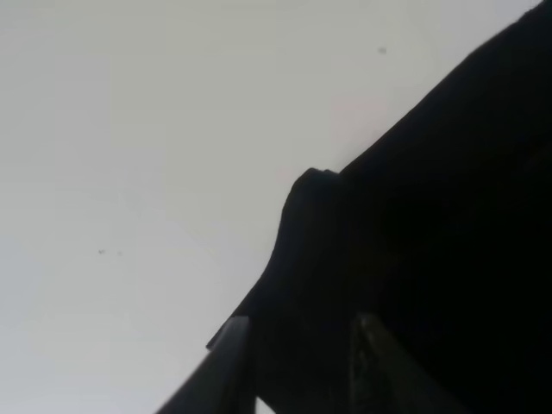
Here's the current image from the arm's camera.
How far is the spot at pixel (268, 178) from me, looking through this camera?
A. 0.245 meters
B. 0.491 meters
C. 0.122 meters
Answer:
A.
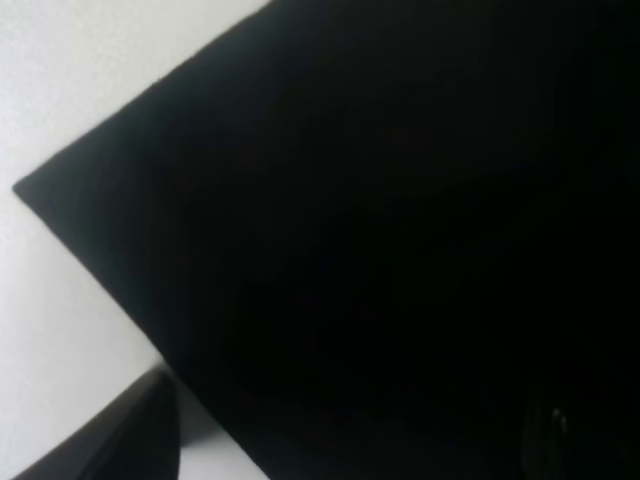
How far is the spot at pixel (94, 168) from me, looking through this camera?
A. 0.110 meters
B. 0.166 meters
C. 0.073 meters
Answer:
A.
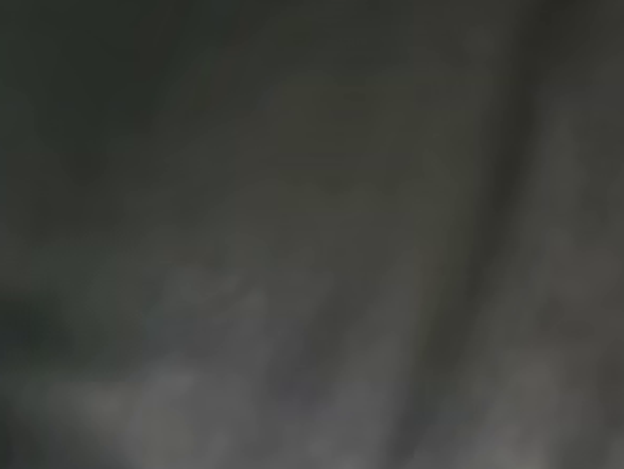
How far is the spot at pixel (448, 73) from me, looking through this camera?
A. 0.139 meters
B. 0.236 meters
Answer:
A.
